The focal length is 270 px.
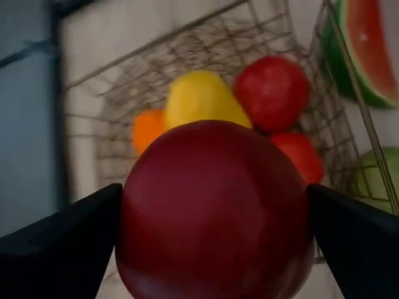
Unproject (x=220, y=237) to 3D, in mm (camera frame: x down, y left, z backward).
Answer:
(27, -6, -81)

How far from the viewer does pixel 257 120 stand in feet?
0.906

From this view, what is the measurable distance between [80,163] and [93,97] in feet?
0.384

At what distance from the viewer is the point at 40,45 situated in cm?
50.2

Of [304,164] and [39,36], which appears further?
[39,36]

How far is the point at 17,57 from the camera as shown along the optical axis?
1.739 feet

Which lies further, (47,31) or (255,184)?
(47,31)

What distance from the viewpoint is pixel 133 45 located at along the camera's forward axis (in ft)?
1.457

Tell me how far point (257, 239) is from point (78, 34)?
1.780 ft

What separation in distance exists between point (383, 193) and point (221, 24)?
293 millimetres

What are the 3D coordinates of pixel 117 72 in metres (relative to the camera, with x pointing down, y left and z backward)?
(-0.129, 0.138, -0.449)

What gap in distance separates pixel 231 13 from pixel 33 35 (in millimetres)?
394

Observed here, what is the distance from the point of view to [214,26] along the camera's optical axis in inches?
15.22

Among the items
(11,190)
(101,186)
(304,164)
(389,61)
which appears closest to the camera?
(304,164)

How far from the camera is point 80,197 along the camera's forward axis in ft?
1.496

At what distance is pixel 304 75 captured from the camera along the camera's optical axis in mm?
273

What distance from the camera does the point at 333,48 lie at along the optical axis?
0.291 meters

